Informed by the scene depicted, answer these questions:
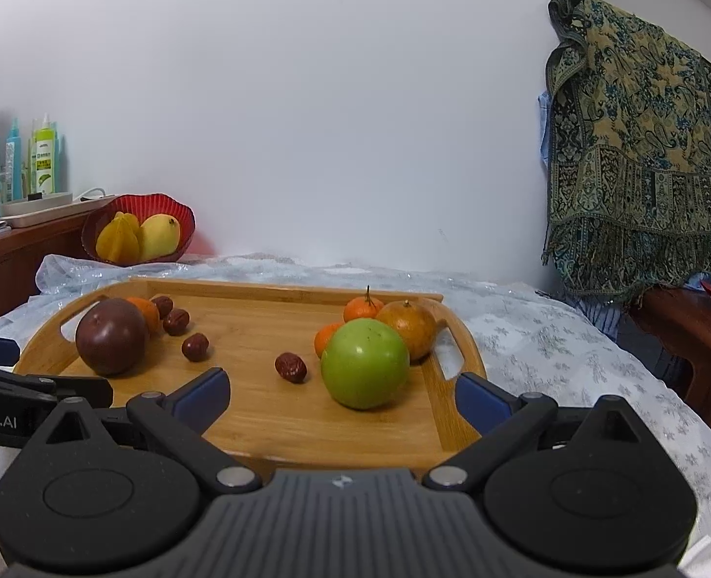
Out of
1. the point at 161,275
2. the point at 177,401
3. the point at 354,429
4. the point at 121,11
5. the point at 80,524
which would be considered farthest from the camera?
the point at 121,11

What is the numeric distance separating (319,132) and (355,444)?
1.979 ft

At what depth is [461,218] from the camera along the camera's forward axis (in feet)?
2.305

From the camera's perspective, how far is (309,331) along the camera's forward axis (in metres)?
0.341

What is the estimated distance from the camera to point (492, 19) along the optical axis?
22.09 inches

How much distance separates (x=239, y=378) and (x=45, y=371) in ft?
0.566

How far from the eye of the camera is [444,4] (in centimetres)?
55.6

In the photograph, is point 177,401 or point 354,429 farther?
point 354,429

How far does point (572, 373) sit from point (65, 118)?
111.4cm

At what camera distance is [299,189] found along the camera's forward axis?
69.1 cm

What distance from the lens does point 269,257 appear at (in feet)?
2.267

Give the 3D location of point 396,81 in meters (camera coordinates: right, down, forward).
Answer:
(0.082, -0.400, 0.619)

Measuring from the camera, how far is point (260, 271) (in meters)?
0.558

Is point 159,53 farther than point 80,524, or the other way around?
point 159,53

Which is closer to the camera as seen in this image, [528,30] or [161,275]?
[161,275]

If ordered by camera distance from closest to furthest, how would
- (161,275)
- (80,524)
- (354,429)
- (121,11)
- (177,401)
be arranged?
(80,524), (177,401), (354,429), (161,275), (121,11)

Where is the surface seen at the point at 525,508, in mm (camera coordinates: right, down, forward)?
(27, 35, 46)

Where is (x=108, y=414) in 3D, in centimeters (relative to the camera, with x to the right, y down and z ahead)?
(-6.5, 3.4, 7.6)

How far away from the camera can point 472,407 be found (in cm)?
11.9

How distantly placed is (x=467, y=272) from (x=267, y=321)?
0.498m

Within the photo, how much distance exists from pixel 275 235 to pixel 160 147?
0.329 meters

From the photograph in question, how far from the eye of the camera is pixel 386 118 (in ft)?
2.114

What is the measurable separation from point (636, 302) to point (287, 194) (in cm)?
70.7
